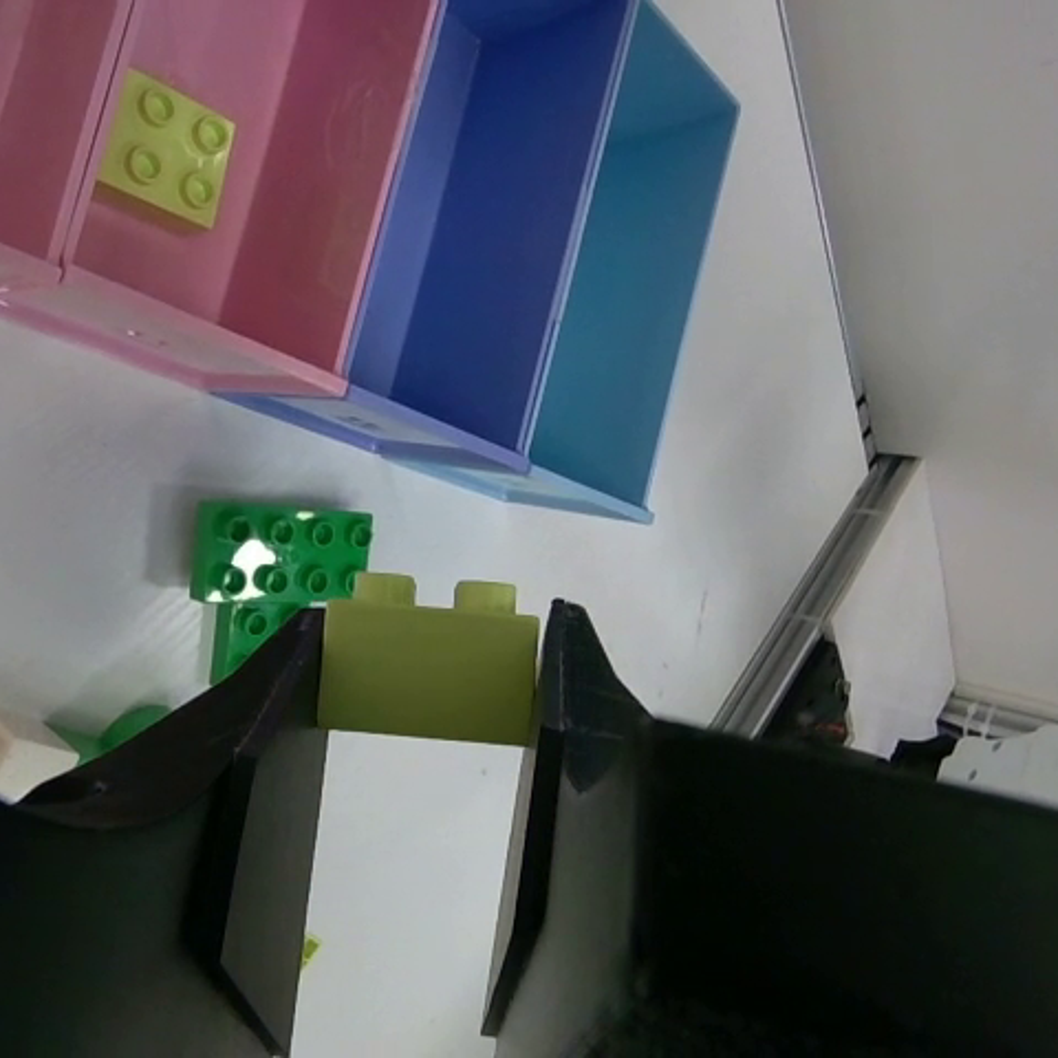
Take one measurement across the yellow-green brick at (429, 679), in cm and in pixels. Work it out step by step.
Real size ≈ 1.9 cm
Edge pixels: (425, 736), (436, 609)
Size in the image = √((436 - 425)² + (736 - 609)²) = 127 px
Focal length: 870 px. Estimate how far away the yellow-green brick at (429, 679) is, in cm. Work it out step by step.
Depth = focal length × real size / size in the image = 870 × 1.9 / 127 = 13.0 cm
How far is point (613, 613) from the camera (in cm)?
44.5
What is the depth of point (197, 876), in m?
0.07
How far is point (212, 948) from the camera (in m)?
0.07
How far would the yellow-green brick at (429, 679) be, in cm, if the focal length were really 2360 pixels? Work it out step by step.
Depth = focal length × real size / size in the image = 2360 × 1.9 / 127 = 35.3 cm
